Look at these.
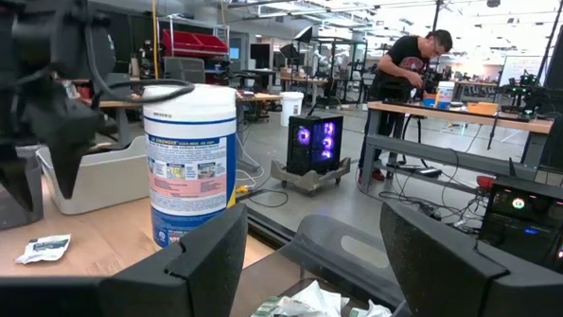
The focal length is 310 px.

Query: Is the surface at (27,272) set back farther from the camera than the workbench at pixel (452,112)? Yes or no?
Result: No
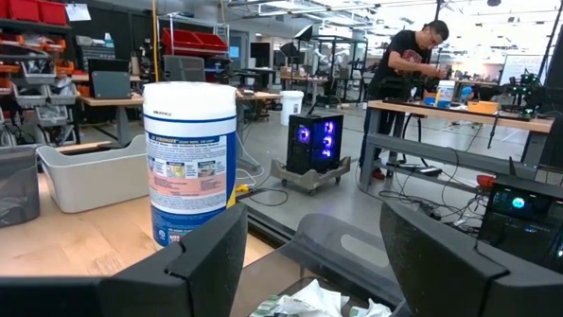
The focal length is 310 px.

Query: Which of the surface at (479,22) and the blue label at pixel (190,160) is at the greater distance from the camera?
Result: The surface at (479,22)
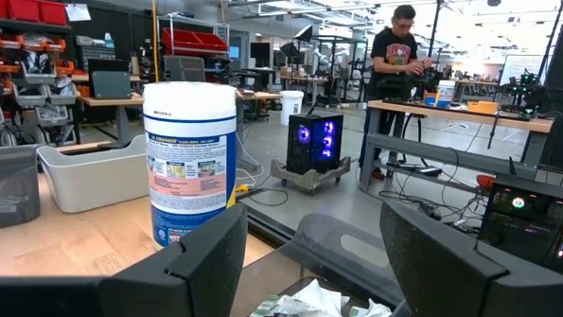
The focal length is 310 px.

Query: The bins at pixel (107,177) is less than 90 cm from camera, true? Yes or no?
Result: Yes
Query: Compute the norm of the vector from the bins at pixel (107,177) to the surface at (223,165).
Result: 25 cm
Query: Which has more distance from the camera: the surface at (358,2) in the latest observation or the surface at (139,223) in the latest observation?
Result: The surface at (358,2) in the latest observation
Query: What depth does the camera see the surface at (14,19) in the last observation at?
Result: 205 cm
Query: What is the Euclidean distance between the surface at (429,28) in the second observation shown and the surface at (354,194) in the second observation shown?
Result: 136 cm
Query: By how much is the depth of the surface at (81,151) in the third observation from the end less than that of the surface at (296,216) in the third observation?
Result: 183 cm
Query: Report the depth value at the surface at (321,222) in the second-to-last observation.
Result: 36 cm
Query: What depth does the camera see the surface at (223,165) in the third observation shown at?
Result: 37 cm
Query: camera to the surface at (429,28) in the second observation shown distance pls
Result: 211 cm
